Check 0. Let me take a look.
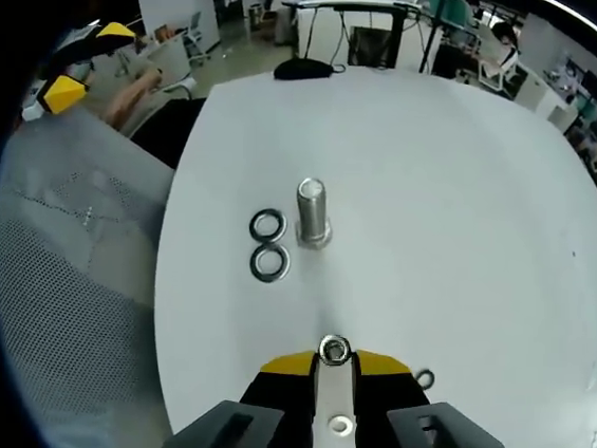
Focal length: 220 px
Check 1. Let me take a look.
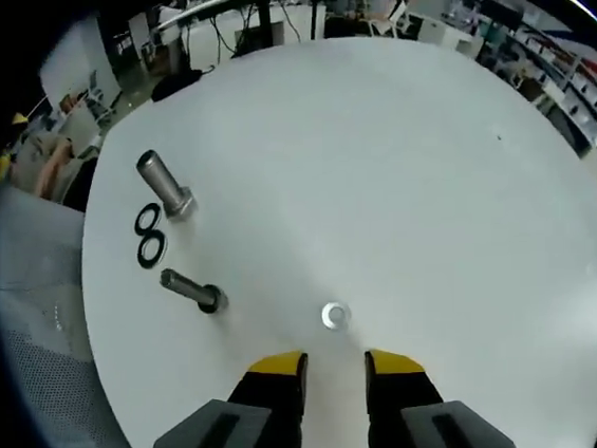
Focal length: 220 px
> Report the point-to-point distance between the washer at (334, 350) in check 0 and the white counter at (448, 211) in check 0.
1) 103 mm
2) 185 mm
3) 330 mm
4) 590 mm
2)
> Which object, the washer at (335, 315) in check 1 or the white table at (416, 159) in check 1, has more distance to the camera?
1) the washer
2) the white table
2)
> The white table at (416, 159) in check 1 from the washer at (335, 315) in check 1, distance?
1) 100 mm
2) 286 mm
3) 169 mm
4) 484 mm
3)
